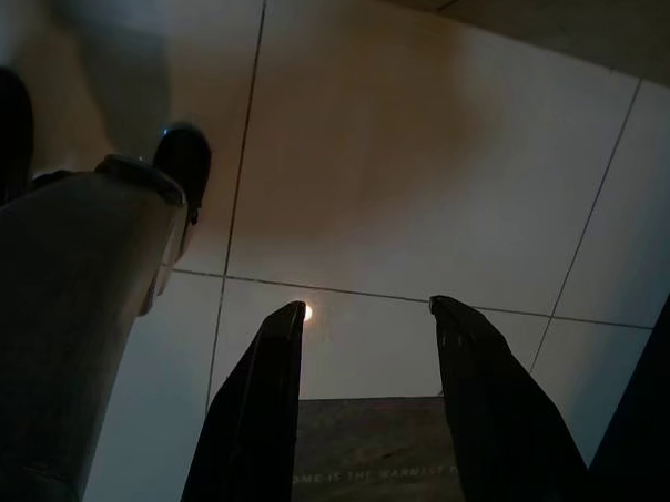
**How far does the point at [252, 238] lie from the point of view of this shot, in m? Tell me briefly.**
The camera is 0.633 m from the point at [252, 238].

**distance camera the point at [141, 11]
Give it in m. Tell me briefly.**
0.509 m, roughly.

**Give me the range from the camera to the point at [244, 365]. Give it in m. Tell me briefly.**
Maybe 0.083 m.

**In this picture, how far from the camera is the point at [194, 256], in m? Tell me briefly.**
Maybe 0.624 m.

